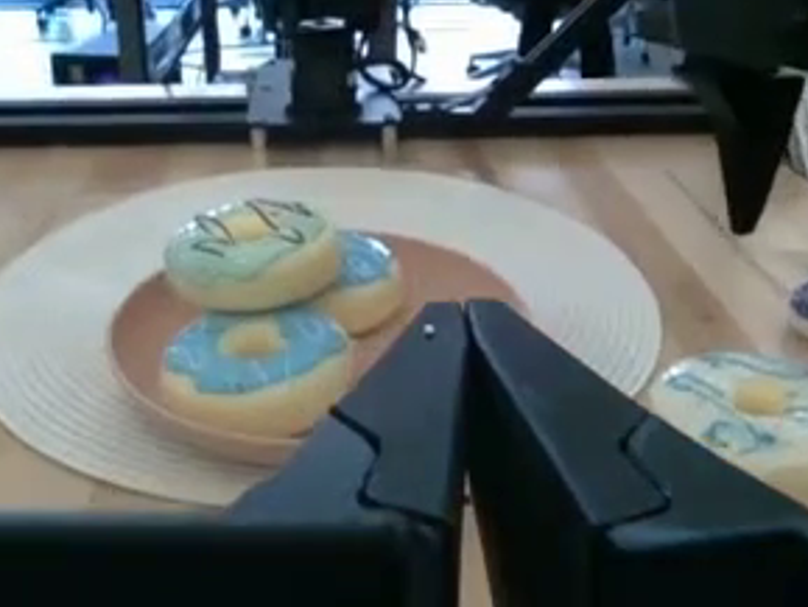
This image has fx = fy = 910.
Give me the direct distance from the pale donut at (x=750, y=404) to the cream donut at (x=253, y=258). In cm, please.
21.8 centimeters
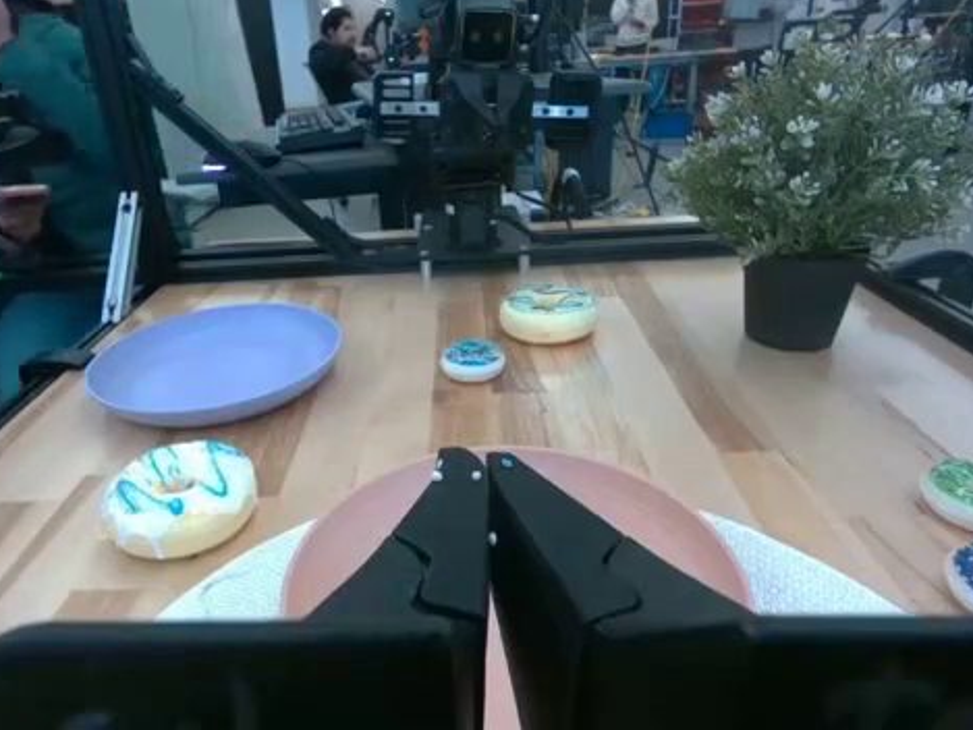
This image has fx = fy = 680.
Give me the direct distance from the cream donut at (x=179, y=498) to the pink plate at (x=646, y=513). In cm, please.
23.7 centimeters
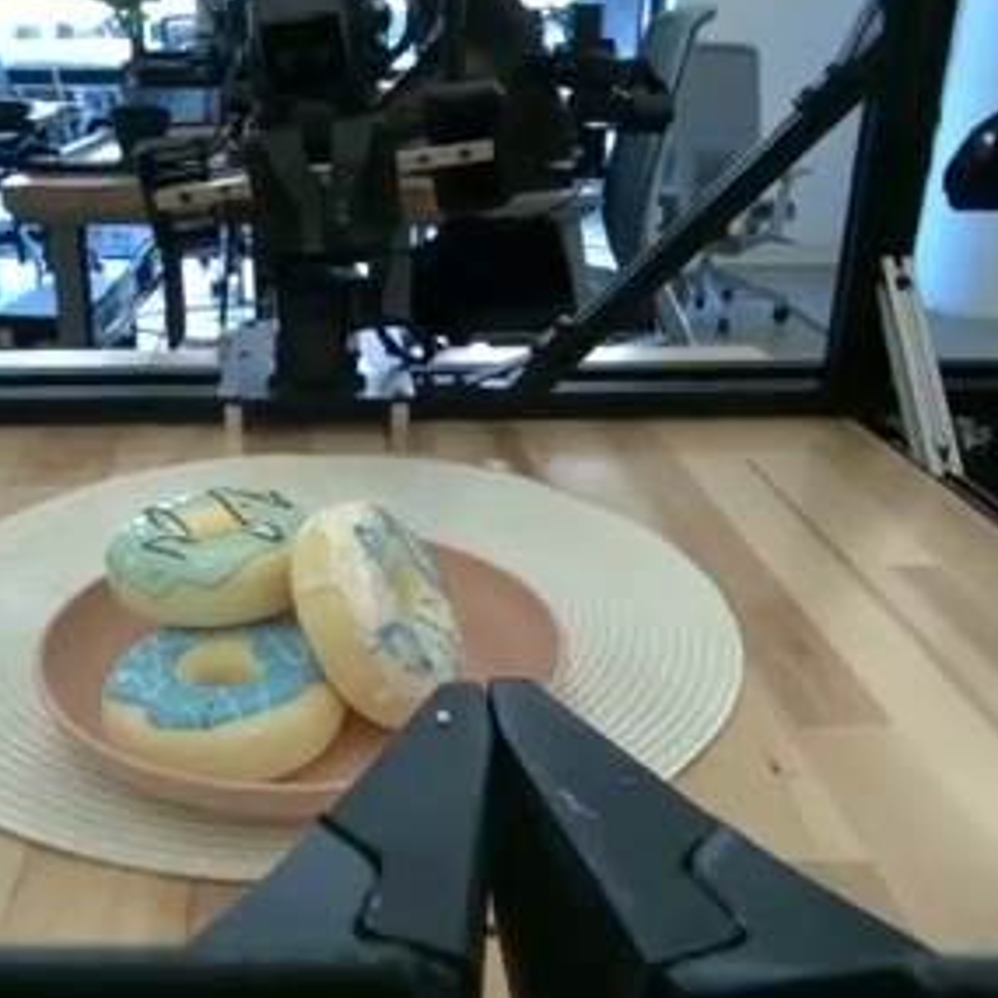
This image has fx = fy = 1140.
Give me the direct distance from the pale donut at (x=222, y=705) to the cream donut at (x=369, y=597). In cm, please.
5.9 centimeters
